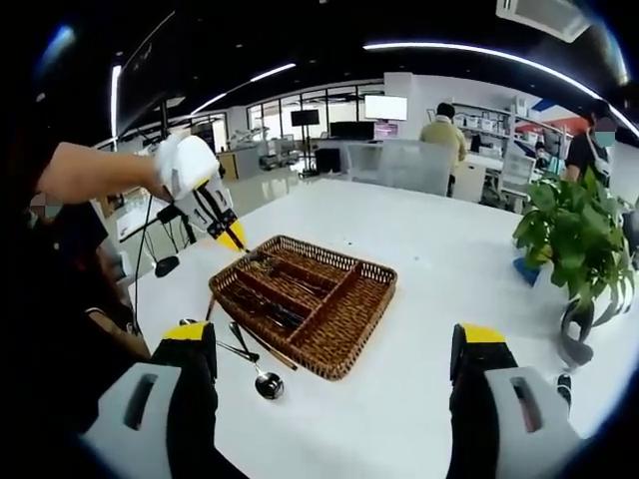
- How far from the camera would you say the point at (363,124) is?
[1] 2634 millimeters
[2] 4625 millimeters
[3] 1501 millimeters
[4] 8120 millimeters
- 2
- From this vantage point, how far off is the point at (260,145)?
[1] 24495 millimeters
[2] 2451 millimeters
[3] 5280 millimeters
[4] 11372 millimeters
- 3
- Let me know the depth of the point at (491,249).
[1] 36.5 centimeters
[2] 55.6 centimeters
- 2
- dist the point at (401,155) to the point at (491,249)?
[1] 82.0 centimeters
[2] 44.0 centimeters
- 1
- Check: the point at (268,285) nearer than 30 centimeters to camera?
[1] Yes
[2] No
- 2
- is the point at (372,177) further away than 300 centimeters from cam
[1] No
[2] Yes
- 1
